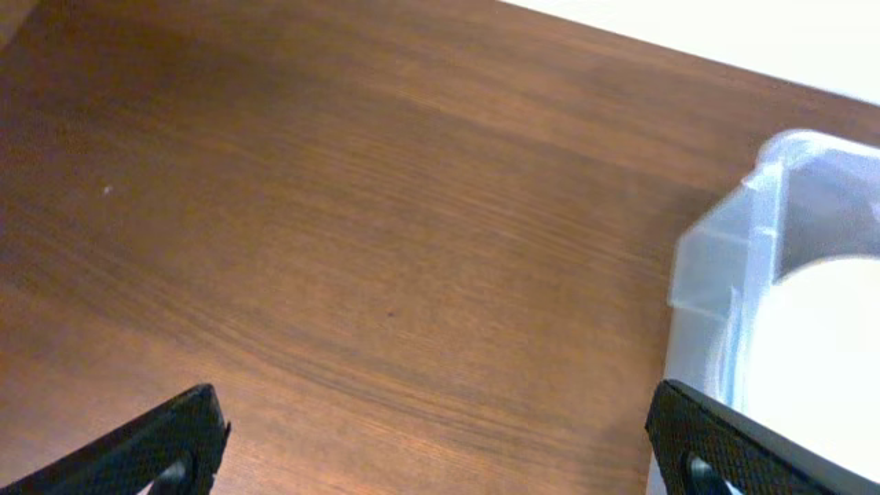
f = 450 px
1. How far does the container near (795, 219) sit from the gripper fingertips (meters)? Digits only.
0.36
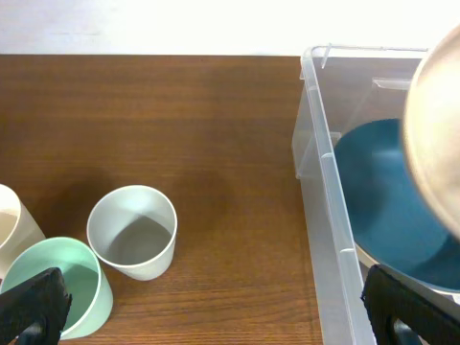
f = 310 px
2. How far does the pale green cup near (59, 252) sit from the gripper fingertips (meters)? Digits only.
0.23
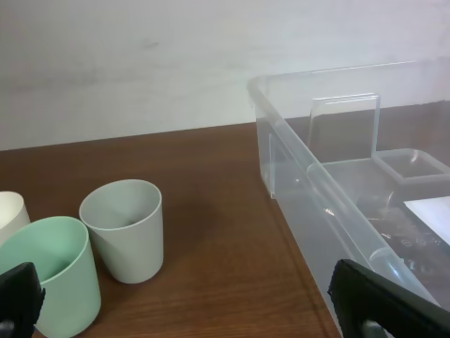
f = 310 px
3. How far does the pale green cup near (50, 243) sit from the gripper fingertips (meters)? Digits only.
0.23
